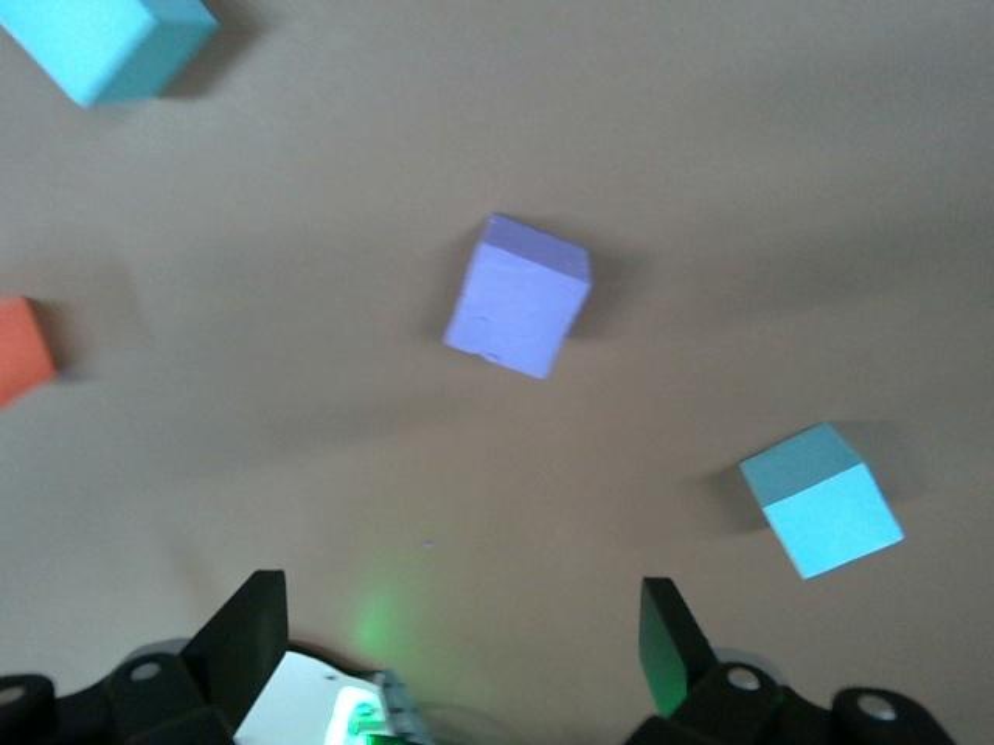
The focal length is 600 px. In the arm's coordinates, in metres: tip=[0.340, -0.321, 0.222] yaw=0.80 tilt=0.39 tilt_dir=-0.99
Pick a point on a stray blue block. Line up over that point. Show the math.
Stray blue block: pixel (109, 50)
Going straight down, the gripper lands at: (510, 346)
Gap right in the image ≈ -0.175 m
Gap up in the image ≈ 0.143 m
Image right, in the arm's axes = (cos(yaw), sin(yaw)) = (cos(0.80), sin(0.80)) = (0.697, 0.717)
Image up, in the arm's axes = (-sin(yaw), cos(yaw)) = (-0.717, 0.697)
Move = gap right × image right + gap up × image up = -0.175 × (0.697, 0.717) + 0.143 × (-0.717, 0.697) = (-0.225, -0.026) m
Goal = tip + move = (0.340, -0.321) + (-0.225, -0.026) = (0.115, -0.347) m
Distance to move = √((-0.225)² + (-0.026)²) = 0.226 m
Already lined up (within 0.02 m)? 0.226 ≥ 0.02, so no
